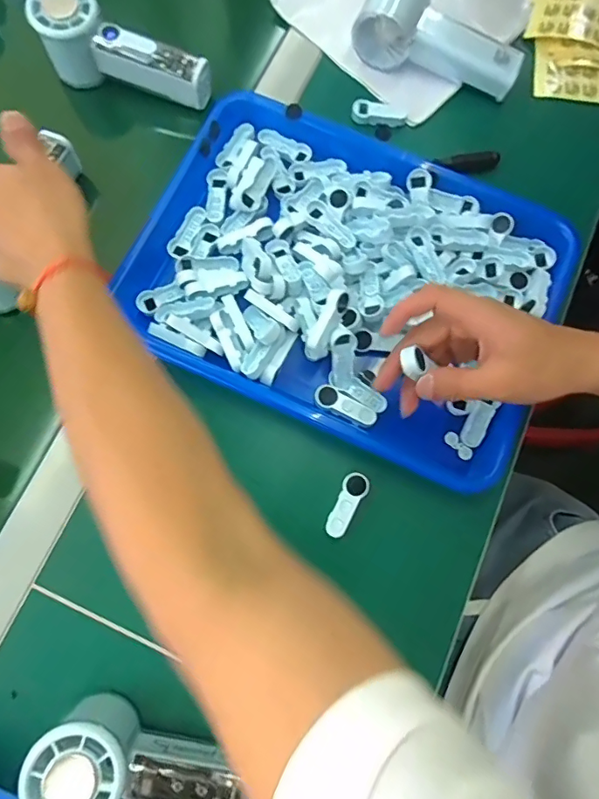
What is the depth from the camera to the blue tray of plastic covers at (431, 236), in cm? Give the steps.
Edge pixels: (130, 250), (524, 427)
Real size across the view ≈ 35.3 cm
Size in the image = √((524 - 130)² + (427 - 250)²) = 432 px
Focal length ≈ 490 px
Depth = focal length · real size / size in the image = 490 · 35.3 / 432 = 40.0 cm
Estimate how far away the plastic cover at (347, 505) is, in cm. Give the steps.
Edge pixels: (362, 474), (330, 537)
Real size across the view ≈ 5.4 cm
Size in the image = √((362 - 330)² + (537 - 474)²) = 71 px
Depth = focal length · real size / size in the image = 490 · 5.4 / 71 = 37.3 cm
